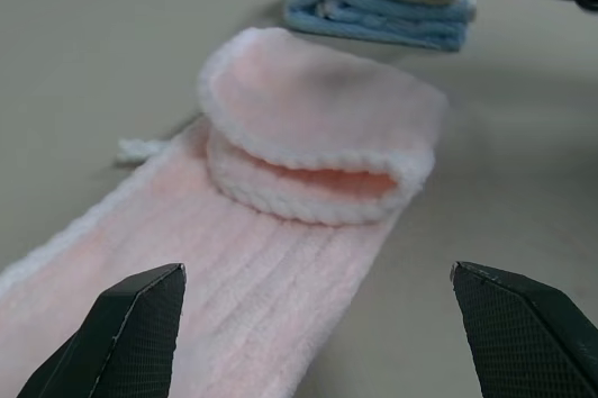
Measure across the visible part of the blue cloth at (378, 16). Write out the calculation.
True size: about 16.2 cm
Opposite edges: (284, 10), (469, 22)
Size in pixels = sqrt((469 - 284)^2 + (22 - 10)^2) = 185 px
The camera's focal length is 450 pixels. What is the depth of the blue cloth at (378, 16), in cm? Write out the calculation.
Distance from the camera = focal length * true size / size in pixels = 450 * 16.2 / 185 = 39.4 cm
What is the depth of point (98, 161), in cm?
23.5
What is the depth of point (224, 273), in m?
0.17
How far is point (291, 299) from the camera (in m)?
0.16
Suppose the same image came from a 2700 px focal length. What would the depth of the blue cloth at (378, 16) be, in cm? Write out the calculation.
Distance from the camera = focal length * true size / size in pixels = 2700 * 16.2 / 185 = 236.4 cm
